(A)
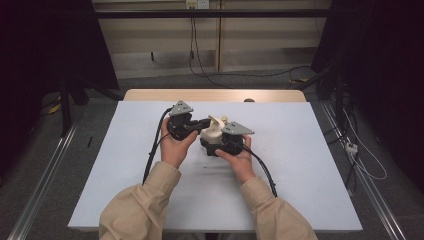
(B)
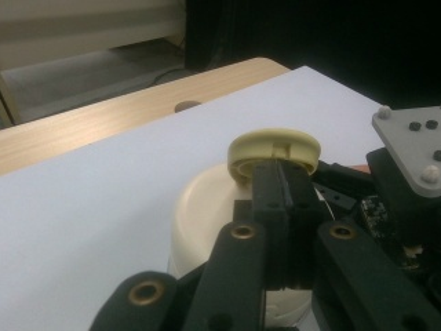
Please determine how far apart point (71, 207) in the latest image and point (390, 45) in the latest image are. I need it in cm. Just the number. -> 66.6
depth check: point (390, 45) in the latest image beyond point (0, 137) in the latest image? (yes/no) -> Yes
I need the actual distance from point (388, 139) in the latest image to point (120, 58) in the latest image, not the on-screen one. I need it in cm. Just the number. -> 198.1
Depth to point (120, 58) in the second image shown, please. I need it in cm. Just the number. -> 186.9
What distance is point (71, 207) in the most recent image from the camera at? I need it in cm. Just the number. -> 27.0
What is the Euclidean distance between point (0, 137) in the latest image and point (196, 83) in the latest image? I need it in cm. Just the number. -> 26.7
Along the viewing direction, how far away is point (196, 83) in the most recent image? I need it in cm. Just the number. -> 49.1
